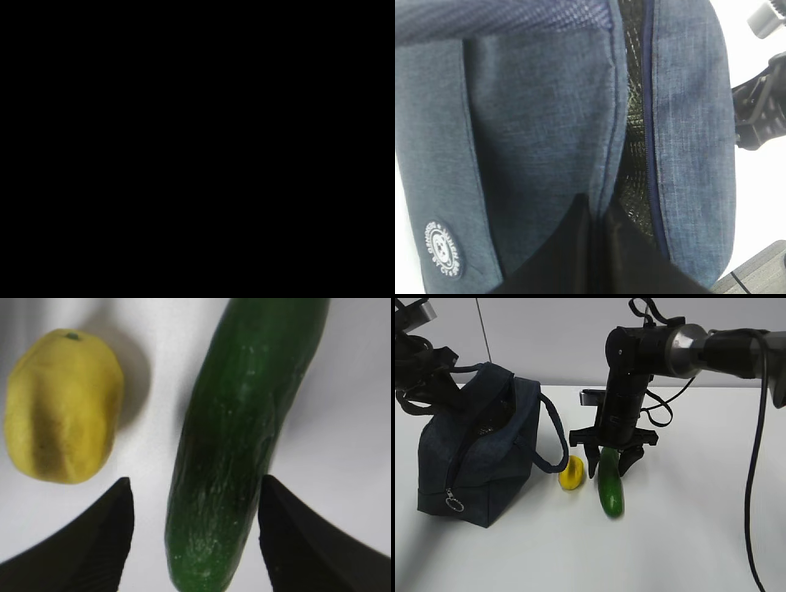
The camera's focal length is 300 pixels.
Operator: Give the depth of the cucumber at x=241, y=432 relative to the camera. Tell me briefly.
Robot: 10.3 centimetres or so.
Operator: I'm trying to aim at the cucumber at x=241, y=432 — tell me the sideways and up/down shift. Tell me briefly.
Robot: Approximately 1.6 centimetres right and 3.1 centimetres up.
